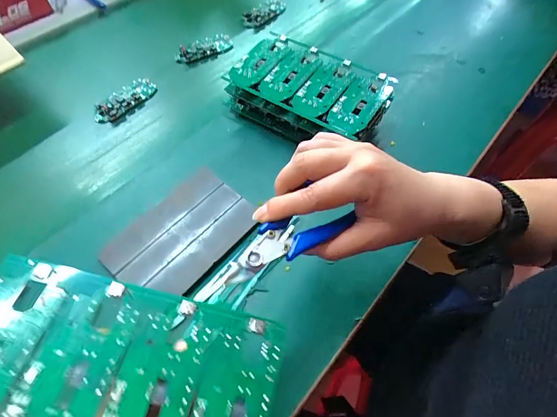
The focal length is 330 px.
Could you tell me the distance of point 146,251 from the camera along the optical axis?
33.6cm

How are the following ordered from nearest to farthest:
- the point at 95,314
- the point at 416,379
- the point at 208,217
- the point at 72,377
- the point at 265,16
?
the point at 72,377, the point at 95,314, the point at 208,217, the point at 416,379, the point at 265,16

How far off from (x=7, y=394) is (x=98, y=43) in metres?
0.650

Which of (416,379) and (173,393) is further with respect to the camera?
(416,379)

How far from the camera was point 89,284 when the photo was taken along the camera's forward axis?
0.219 meters

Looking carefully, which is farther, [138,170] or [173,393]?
[138,170]

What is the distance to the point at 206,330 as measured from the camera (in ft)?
0.725

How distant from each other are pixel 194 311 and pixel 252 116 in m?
0.291

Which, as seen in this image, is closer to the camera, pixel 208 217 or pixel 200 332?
pixel 200 332

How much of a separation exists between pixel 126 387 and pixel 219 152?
0.297 metres

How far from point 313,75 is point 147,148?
233 mm

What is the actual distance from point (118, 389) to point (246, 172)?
276mm

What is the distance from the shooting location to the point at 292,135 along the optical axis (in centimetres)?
42.2

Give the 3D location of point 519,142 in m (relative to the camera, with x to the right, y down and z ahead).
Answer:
(0.721, -0.199, 0.988)

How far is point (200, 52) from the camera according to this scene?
0.528m

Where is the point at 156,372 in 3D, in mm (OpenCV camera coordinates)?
(-75, 100, 202)

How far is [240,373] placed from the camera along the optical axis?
0.213m

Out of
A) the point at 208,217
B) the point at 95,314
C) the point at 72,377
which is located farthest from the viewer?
the point at 208,217

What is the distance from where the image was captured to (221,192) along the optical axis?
0.372 m

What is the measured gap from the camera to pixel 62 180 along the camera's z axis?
41.9 centimetres

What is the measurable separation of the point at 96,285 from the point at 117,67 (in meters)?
0.600

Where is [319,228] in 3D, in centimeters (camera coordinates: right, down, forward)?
(3.0, 1.4, 23.7)

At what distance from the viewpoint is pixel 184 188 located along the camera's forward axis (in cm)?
39.0
